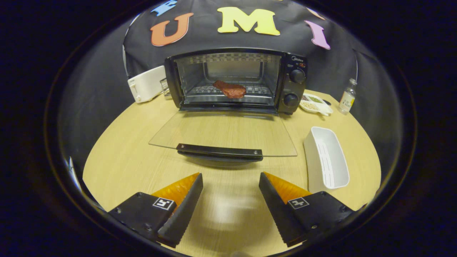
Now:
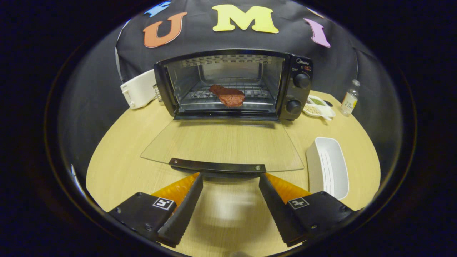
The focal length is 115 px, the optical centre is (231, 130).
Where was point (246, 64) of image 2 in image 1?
[248, 63]
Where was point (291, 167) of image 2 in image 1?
[287, 153]
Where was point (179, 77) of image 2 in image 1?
[186, 72]
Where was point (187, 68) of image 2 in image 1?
[194, 65]
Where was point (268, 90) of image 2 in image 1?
[267, 87]
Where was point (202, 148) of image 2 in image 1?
[205, 135]
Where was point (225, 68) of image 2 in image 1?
[228, 67]
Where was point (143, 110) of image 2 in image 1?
[148, 104]
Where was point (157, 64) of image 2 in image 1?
[168, 58]
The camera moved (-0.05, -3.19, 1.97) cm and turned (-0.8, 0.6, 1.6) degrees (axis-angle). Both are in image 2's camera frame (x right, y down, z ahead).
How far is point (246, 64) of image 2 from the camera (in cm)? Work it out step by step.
Same point in image 1: (248, 63)
Lens distortion: too large to triangulate
Estimated depth ≈ 36.8 cm
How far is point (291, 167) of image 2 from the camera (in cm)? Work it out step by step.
Same point in image 1: (287, 153)
Lens distortion: too large to triangulate
Estimated depth ≈ 18.7 cm
